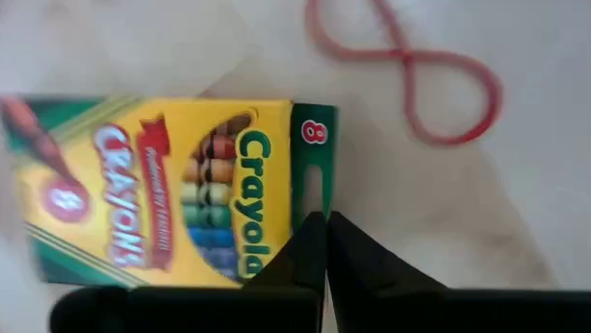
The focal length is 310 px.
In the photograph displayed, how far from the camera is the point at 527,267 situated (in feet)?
0.36

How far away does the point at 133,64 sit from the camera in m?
0.11

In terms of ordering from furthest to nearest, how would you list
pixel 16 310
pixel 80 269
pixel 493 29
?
pixel 16 310 > pixel 80 269 > pixel 493 29

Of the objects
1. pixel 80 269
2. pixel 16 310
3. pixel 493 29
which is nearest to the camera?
pixel 493 29

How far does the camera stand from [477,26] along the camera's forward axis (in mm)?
94

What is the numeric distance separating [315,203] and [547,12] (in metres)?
0.09

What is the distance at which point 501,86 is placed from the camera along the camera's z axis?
0.10 metres

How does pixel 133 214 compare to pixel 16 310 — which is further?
pixel 16 310

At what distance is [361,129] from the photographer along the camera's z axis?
0.10 m

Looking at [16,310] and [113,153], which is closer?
[113,153]

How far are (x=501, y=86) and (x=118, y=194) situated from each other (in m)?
0.13

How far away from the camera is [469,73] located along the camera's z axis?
0.10m

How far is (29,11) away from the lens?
107mm

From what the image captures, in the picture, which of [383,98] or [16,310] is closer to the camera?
[383,98]

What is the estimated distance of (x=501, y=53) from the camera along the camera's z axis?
3.76 inches

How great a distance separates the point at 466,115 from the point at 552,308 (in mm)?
79

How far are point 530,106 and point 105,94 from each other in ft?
0.47

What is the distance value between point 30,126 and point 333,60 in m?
0.11

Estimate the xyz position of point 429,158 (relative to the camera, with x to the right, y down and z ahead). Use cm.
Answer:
(4.5, -0.3, 10.5)

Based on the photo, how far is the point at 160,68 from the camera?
107 millimetres

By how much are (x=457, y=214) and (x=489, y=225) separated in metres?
0.01

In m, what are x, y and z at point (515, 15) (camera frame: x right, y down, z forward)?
(0.065, -0.045, 0.093)

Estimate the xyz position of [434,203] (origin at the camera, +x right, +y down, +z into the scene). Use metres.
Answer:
(0.048, 0.013, 0.108)
